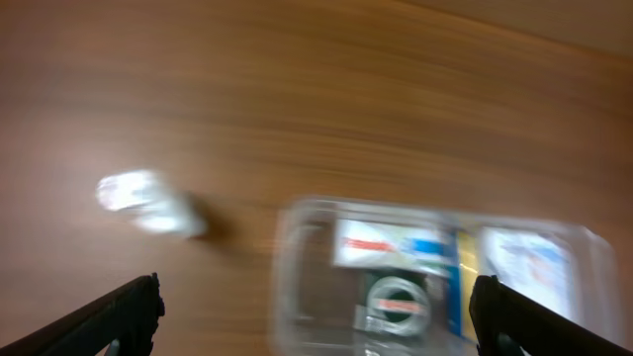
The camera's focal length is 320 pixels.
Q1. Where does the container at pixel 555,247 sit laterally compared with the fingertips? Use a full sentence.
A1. To be in line with the container at pixel 555,247, the fingertips should slide 0.244 m to the right.

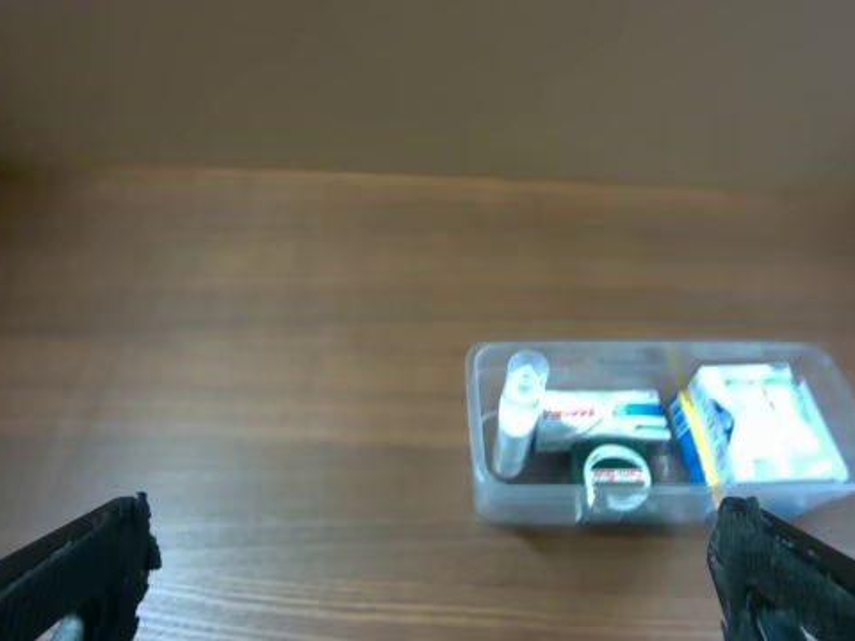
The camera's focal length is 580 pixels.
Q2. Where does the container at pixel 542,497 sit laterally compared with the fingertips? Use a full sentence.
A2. To be in line with the container at pixel 542,497, the fingertips should slide 0.086 m to the right.

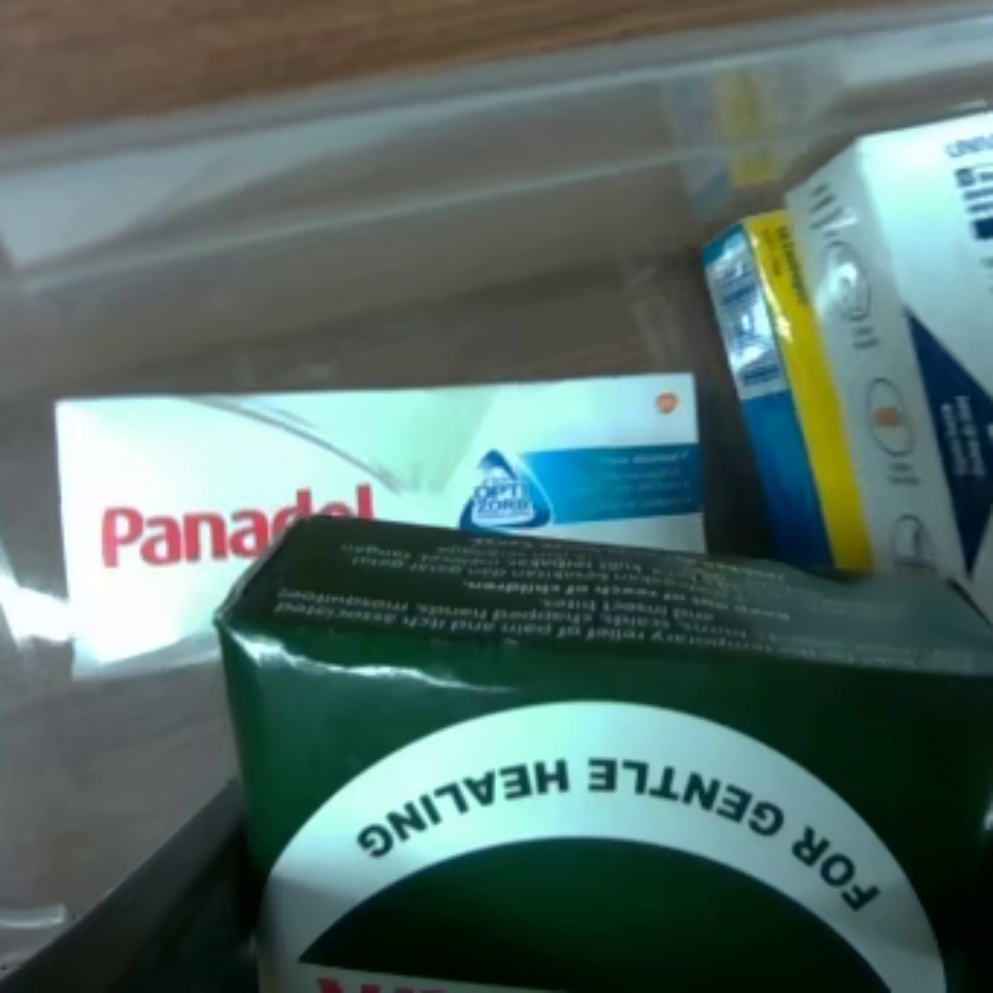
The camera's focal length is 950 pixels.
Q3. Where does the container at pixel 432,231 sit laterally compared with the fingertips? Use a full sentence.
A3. To be in line with the container at pixel 432,231, the fingertips should slide 0.040 m to the left.

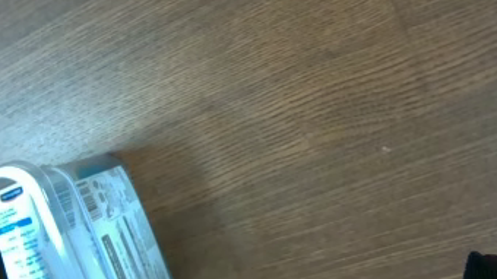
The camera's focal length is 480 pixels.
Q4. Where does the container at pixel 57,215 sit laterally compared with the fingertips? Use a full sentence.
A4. To be in line with the container at pixel 57,215, the fingertips should slide 0.095 m to the left.

